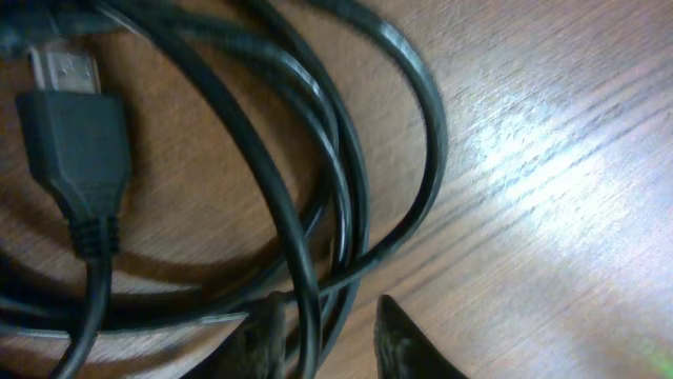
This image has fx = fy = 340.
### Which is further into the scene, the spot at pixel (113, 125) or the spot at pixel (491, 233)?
The spot at pixel (491, 233).

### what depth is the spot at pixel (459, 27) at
0.120 m.

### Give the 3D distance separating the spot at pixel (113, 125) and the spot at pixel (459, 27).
0.115 m.

